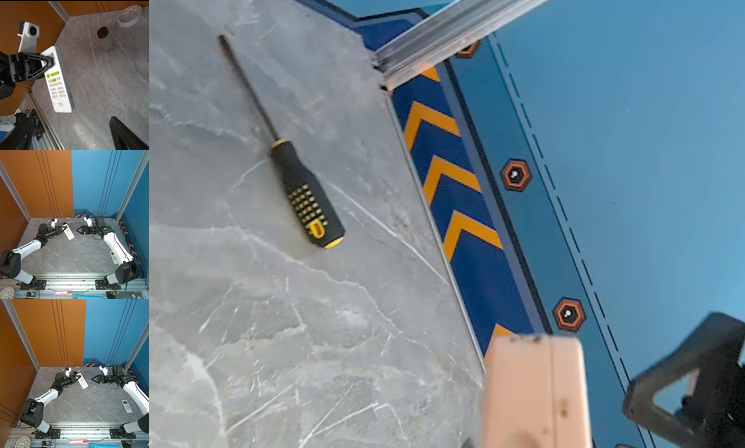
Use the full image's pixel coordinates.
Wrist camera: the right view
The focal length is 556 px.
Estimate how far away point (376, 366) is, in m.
0.511
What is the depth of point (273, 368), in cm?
40.1
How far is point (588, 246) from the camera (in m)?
0.761
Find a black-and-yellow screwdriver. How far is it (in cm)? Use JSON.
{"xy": [289, 168], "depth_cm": 47.9}
